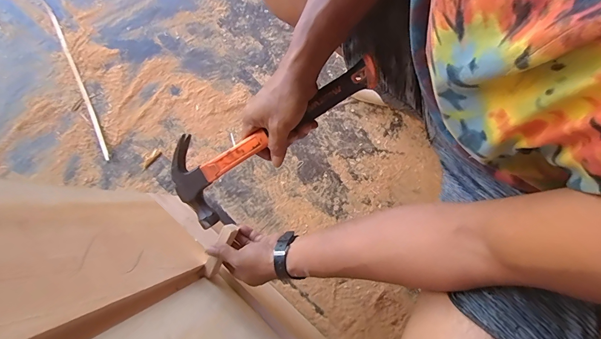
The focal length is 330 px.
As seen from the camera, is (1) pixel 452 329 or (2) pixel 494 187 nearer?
(1) pixel 452 329

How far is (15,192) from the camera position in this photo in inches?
13.04

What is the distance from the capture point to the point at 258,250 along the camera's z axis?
1.578ft

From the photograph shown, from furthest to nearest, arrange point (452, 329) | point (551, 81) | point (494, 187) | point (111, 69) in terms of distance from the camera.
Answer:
point (111, 69) > point (494, 187) > point (452, 329) > point (551, 81)

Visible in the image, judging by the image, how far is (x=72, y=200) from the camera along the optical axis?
1.328 ft

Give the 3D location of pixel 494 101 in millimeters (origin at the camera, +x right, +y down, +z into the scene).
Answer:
(148, -52, 254)

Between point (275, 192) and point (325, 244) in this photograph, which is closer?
point (325, 244)

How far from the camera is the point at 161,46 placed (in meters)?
0.850

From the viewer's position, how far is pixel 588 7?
15.9 centimetres

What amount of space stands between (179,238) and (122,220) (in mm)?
105

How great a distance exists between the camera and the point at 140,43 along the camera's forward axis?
853 millimetres

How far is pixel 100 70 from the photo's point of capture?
83.5 cm

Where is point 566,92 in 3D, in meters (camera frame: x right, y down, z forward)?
(0.145, -0.042, 0.181)

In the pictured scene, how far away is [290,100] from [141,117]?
55.3 cm

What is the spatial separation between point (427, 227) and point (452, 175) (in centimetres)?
15.3

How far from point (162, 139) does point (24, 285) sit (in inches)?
22.67

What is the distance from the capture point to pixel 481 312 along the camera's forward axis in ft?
1.101

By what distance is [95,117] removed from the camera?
81.0 cm

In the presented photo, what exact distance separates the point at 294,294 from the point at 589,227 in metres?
0.596

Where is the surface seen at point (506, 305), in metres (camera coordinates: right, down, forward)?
(0.201, 0.133, 0.329)

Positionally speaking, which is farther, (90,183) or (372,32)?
(90,183)

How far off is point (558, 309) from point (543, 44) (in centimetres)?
27.4

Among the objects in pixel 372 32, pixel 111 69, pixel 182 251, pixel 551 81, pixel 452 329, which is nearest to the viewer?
pixel 551 81
